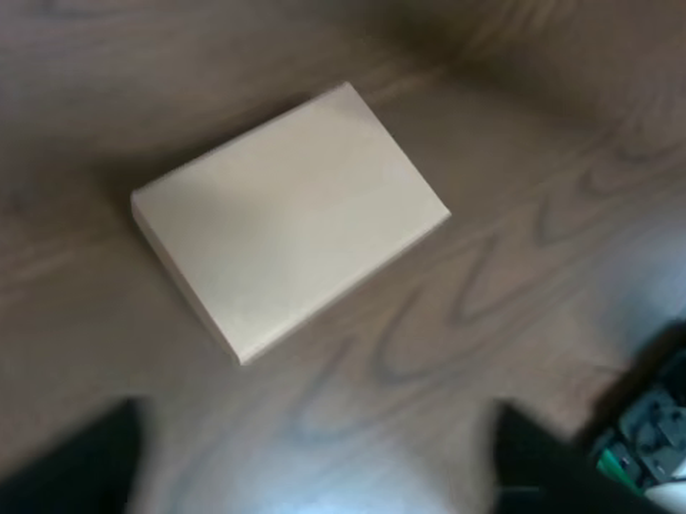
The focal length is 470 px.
When the spot at pixel [463, 43] and the spot at pixel [296, 451] are compared by distance to the camera, the closer is the spot at pixel [296, 451].
When the spot at pixel [660, 433] and the spot at pixel [217, 414] are compared by distance to the camera, the closer is the spot at pixel [217, 414].
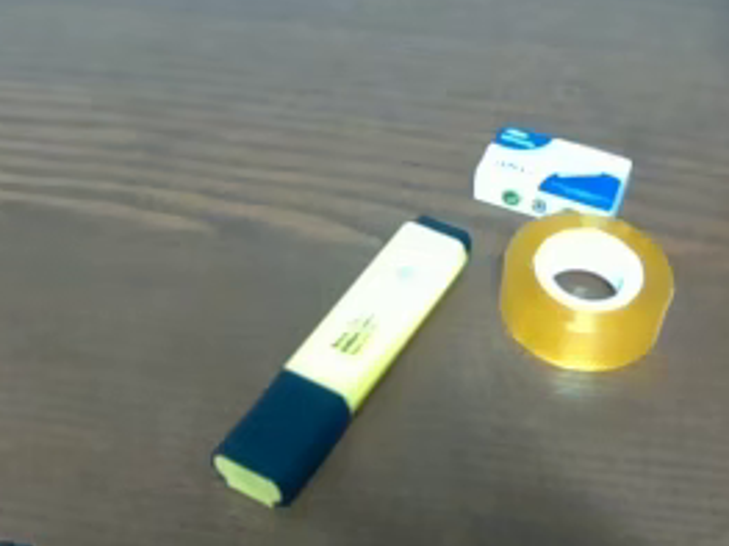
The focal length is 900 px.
When the spot at pixel [228, 112] and the spot at pixel [242, 541] are compared by distance to the camera, the closer is the spot at pixel [242, 541].
When the spot at pixel [536, 148] and the spot at pixel [275, 26] are compared by distance to the camera, the closer is the spot at pixel [536, 148].
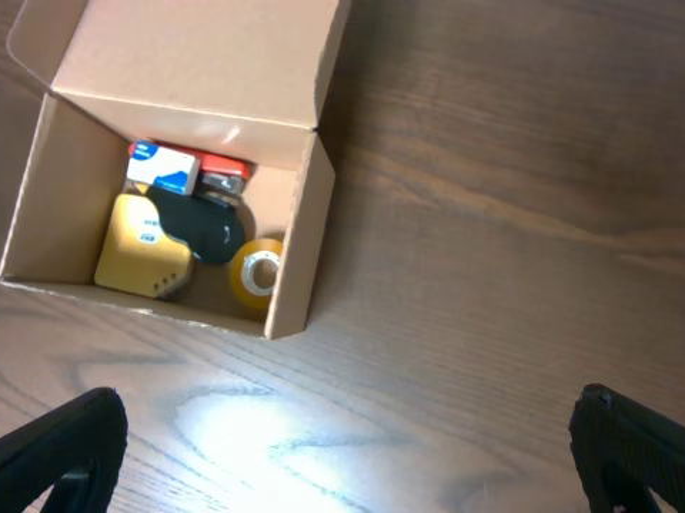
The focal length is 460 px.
When the spot at pixel [678, 472] and the spot at pixel [657, 245] are compared by distance to the camera, the closer is the spot at pixel [678, 472].
